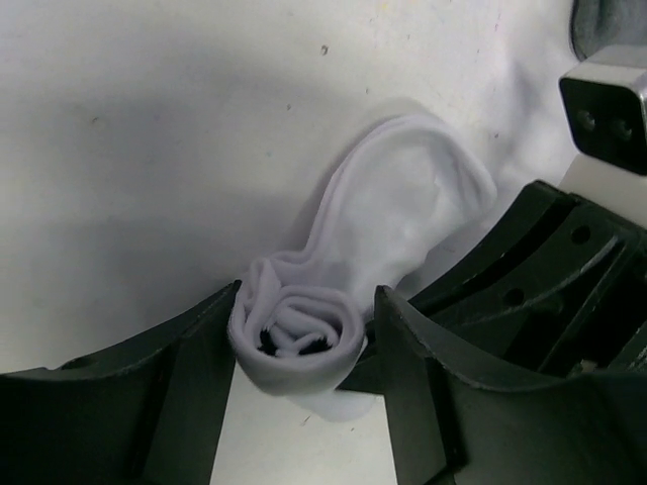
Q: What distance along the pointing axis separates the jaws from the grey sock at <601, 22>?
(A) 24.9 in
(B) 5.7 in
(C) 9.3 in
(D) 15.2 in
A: (B) 5.7 in
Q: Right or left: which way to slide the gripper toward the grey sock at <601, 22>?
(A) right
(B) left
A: (A) right
